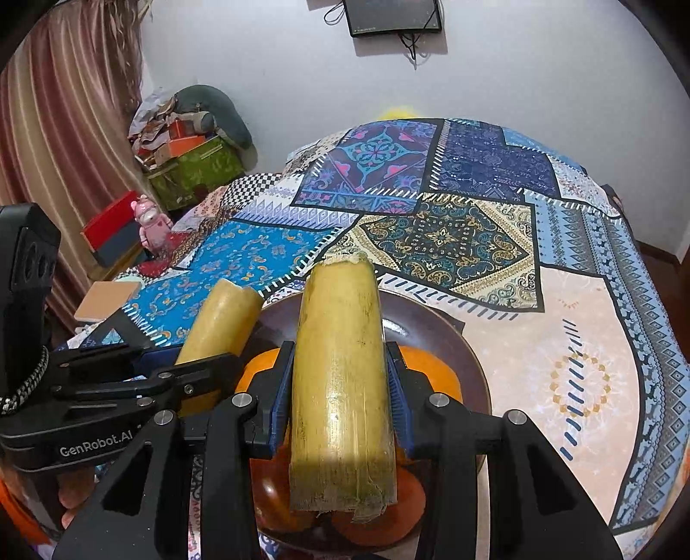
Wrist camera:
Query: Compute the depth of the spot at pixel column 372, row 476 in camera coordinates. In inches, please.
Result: 2.7 in
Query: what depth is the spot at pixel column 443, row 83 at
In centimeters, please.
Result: 86.3 cm
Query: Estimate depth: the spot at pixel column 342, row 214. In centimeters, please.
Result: 38.4 cm
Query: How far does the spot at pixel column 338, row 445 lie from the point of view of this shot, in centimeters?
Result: 7.3 cm
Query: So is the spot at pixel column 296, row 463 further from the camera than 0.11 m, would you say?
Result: No
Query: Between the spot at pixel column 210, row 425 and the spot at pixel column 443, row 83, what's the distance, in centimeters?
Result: 133.8 cm
